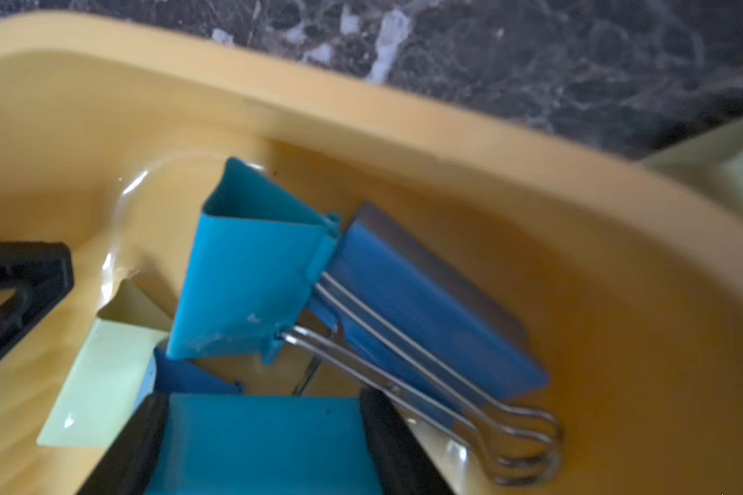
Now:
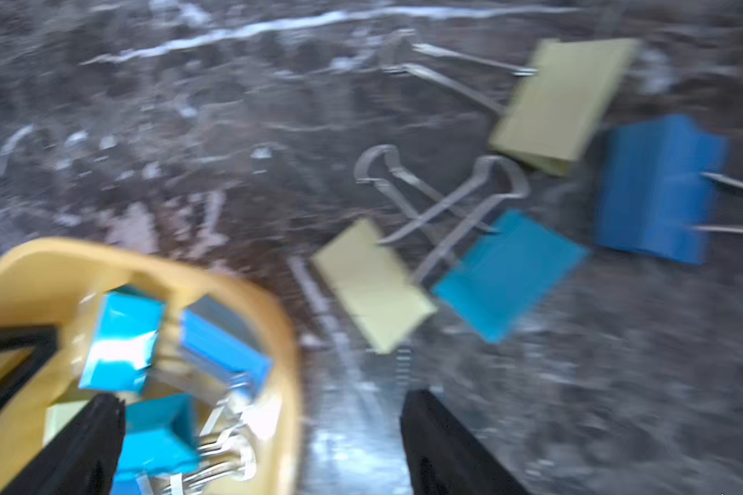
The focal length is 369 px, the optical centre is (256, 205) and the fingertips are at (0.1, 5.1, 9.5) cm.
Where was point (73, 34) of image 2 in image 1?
out of view
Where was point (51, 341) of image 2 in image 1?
[57, 272]
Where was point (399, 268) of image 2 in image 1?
out of view
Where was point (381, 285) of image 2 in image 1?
out of view
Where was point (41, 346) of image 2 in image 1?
[33, 284]
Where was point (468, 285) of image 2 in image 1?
out of view
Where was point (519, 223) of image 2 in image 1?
out of view
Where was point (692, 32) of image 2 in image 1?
out of view
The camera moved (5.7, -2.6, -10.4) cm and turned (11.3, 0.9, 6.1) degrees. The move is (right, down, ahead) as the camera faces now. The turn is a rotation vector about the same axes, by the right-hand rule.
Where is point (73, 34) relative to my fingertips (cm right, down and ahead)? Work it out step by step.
Same point in image 1: out of view, so can't triangulate
Estimated depth ~ 25.2 cm
Right of the camera ~ -12.5 cm
Down from the camera ~ -10.9 cm
Offset = (right, down, depth) - fingertips = (-12.5, -10.9, 25.2) - (0.1, 5.1, 9.5) = (-12.6, -16.0, 15.7) cm
Is that point where the fingertips would close? no
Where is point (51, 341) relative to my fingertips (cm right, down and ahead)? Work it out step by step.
Same point in image 1: (57, 272)
Lens distortion: small, but non-square pixels can throw off triangulation
Estimated depth ~ 20.0 cm
Right of the camera ~ -11.1 cm
Down from the camera ~ 6.9 cm
Offset = (right, down, depth) - fingertips = (-11.1, 6.9, 20.0) - (0.1, 5.1, 9.5) = (-11.2, 1.8, 10.5) cm
Is that point where the fingertips would close? no
